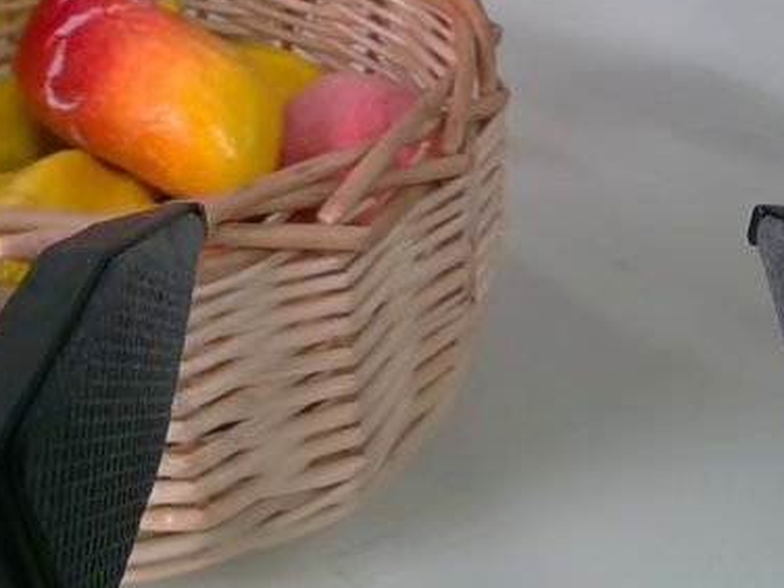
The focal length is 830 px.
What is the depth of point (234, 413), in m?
0.165
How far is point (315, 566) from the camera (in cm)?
19.2
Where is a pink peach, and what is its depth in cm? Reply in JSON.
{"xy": [359, 119], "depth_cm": 23.0}
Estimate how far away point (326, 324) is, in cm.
16.5
